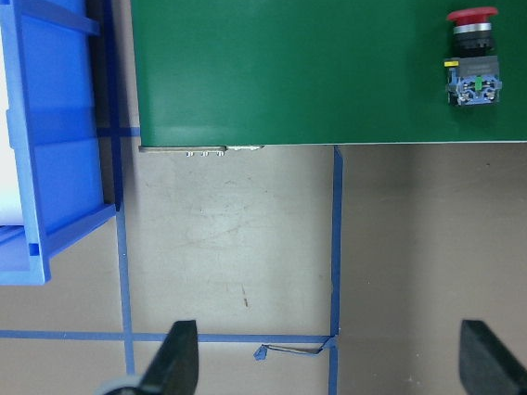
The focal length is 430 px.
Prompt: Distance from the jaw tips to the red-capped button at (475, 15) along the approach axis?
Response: roughly 219 mm

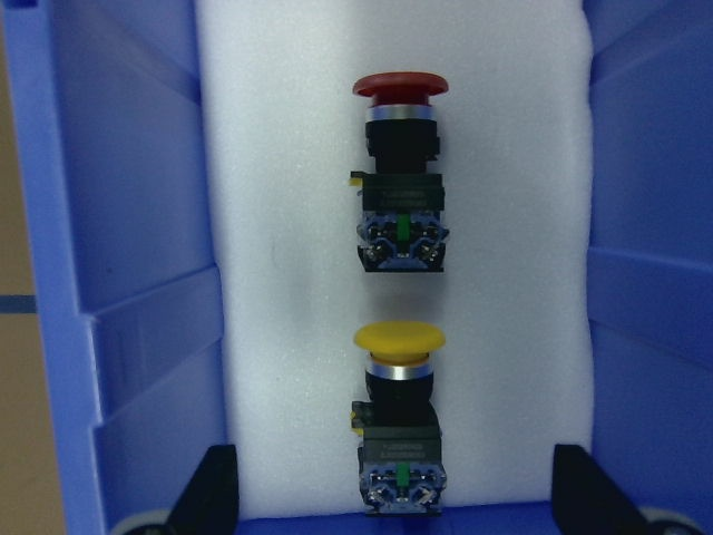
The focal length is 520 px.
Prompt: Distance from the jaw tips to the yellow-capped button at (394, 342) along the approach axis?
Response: roughly 51 mm

